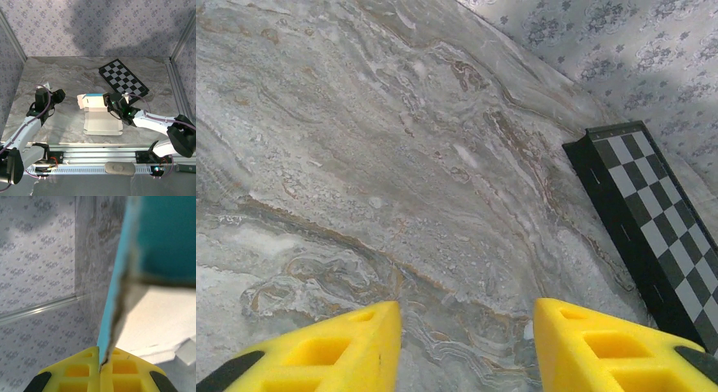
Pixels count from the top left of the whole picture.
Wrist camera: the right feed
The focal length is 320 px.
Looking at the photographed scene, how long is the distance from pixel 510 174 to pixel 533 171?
0.039 m

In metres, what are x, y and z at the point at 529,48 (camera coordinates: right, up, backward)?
(0.107, 0.233, -0.502)

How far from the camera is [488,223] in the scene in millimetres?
311

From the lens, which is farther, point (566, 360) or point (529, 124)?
point (529, 124)

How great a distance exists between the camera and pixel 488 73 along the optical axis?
413 mm

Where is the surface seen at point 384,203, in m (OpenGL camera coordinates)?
(-0.062, -0.006, -0.261)

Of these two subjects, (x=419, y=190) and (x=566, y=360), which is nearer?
(x=566, y=360)

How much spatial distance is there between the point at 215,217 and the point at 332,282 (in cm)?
8.1

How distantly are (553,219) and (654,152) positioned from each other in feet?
0.823

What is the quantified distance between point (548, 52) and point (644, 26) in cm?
13.6

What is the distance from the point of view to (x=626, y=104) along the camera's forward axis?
58.1 centimetres

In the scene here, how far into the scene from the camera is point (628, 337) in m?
0.068

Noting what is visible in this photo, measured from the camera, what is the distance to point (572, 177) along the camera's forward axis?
0.421 metres

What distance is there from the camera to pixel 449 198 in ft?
0.978

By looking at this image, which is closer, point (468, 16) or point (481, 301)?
point (481, 301)

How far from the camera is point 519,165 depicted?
14.62 inches

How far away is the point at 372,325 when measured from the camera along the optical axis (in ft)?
0.241

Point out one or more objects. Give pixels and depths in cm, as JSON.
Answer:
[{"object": "checkerboard", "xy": [653, 228], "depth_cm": 39.8}]
